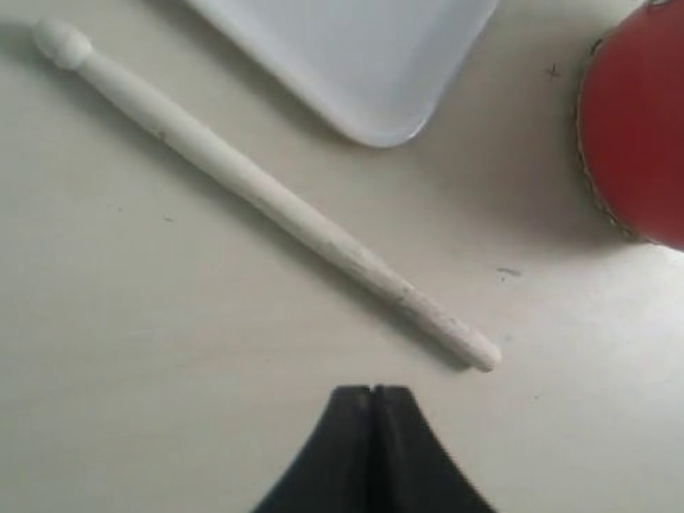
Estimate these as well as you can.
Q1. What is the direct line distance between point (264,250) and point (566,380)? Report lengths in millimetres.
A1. The direct distance between point (264,250) and point (566,380) works out to 172mm.

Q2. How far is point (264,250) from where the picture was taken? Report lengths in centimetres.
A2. From where the picture was taken, point (264,250) is about 27.7cm away.

